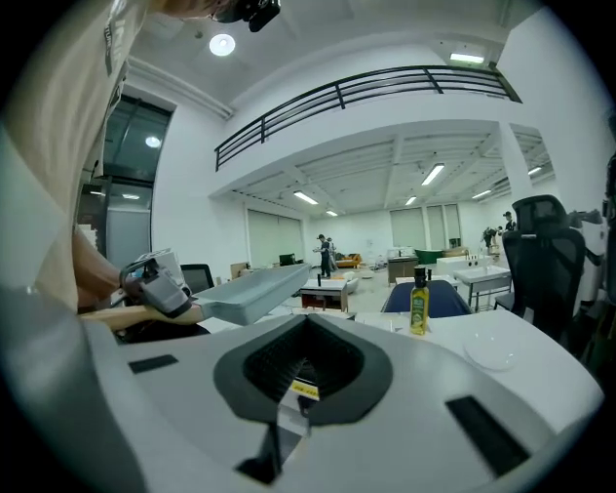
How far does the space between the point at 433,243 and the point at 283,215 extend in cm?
551.2

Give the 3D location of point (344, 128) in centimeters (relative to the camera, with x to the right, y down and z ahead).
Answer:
(44.7, -144.6, 148.8)

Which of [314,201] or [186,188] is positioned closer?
[186,188]

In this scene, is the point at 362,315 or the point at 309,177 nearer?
the point at 362,315

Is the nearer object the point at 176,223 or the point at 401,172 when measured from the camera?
the point at 176,223

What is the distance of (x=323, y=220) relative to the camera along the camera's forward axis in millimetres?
5510

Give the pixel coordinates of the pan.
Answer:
(254,293)

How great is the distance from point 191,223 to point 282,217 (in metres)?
3.076

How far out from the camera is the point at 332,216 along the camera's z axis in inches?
212.93

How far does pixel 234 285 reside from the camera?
32.4 centimetres

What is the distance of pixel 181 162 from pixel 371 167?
12.969ft

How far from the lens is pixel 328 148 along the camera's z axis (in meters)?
1.789

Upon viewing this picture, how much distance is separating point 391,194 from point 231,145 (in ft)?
14.637

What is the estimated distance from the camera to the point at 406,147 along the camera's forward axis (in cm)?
192.5

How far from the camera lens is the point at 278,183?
10.596 ft

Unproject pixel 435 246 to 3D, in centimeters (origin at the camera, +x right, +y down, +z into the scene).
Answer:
(456.6, 2.0, 432.9)

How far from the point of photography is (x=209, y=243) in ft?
9.385

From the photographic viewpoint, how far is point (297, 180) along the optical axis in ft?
9.456
